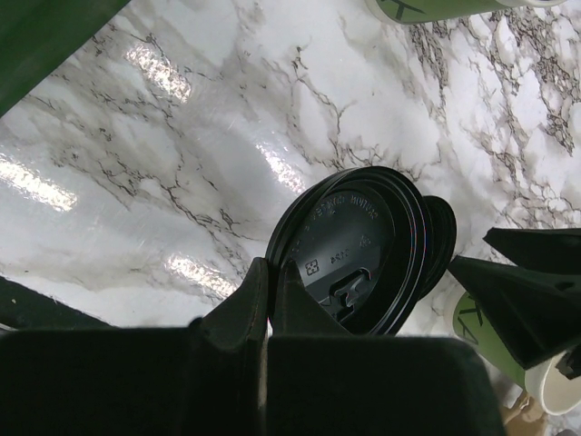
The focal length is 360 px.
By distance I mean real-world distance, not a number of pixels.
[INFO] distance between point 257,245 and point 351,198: 119 millimeters
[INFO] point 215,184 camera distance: 237 millimeters
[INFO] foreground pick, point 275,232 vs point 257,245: Point 275,232
